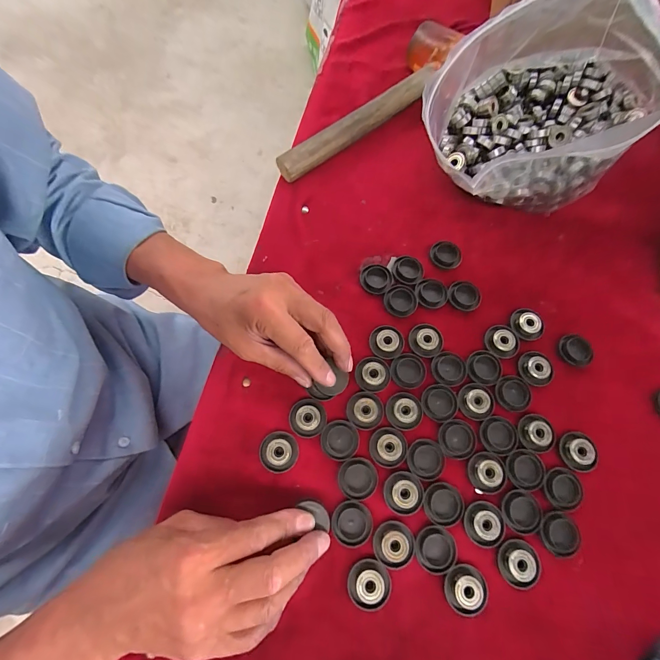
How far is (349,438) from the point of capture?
0.300m

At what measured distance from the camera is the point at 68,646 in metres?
0.217

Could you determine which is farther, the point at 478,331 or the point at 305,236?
the point at 305,236

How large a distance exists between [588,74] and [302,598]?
0.580 metres

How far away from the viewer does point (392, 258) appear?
365mm

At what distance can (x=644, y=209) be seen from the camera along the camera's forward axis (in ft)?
1.298

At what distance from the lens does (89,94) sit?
145.5cm

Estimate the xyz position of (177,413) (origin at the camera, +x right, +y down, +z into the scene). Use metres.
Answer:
(-0.196, 0.108, 0.443)

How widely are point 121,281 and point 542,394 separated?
419mm

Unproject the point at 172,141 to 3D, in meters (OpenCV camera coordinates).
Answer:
(-0.610, -0.734, 1.334)

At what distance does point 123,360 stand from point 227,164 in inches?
45.37

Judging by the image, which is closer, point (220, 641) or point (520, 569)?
point (220, 641)

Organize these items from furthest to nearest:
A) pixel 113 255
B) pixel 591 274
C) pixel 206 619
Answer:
pixel 591 274 → pixel 113 255 → pixel 206 619

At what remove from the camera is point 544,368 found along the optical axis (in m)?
0.322

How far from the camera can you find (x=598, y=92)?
0.361 m

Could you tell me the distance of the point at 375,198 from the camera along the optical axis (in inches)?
15.21

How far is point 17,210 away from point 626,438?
0.564 meters

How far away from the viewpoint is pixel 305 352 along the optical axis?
0.889 feet

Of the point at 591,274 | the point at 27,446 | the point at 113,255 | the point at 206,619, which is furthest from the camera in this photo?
the point at 591,274

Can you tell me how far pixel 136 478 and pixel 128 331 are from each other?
0.183 metres

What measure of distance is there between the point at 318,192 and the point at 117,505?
1.443 ft

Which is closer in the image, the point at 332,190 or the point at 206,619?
the point at 206,619

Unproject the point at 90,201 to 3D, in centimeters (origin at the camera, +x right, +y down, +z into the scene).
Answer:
(-22.2, -11.9, 31.8)
